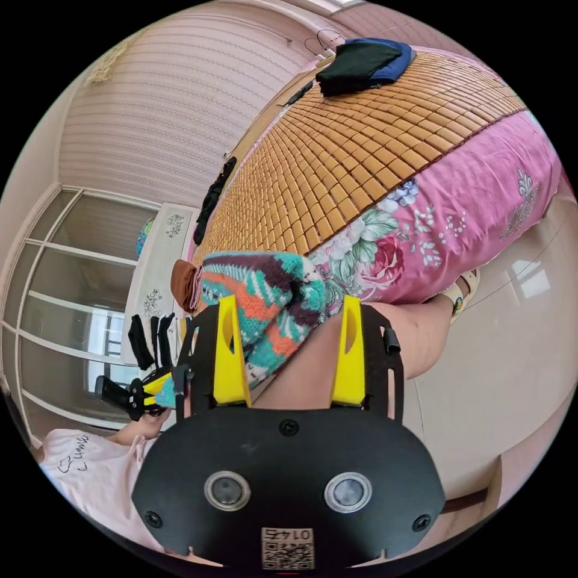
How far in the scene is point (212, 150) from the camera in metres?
1.285

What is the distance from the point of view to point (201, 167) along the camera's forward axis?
55.37 inches

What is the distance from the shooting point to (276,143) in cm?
47.1

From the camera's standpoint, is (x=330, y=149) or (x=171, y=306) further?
(x=171, y=306)

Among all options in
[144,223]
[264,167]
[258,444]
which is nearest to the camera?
[258,444]

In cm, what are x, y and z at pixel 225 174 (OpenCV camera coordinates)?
(-45.4, -88.5, 101.3)

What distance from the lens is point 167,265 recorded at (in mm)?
1344

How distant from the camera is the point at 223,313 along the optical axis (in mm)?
96

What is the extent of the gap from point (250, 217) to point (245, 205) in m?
0.102

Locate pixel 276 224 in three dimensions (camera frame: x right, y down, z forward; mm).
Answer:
(-22, -147, 339)

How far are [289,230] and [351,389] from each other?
0.949ft

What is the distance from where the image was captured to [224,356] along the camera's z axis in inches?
2.90

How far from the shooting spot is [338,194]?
226 millimetres

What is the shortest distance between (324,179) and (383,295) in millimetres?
218

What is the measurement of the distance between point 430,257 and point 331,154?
0.832 ft

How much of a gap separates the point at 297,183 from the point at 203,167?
186.1 centimetres

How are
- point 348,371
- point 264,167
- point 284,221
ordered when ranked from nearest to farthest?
1. point 348,371
2. point 284,221
3. point 264,167

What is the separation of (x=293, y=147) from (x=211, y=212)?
3.149 ft

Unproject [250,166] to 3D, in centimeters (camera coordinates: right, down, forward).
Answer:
(-16.9, -58.3, 63.1)

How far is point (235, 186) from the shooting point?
73.4 centimetres

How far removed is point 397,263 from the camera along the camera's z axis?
17.1 centimetres

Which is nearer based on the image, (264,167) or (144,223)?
(264,167)

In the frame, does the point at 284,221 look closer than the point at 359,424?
No
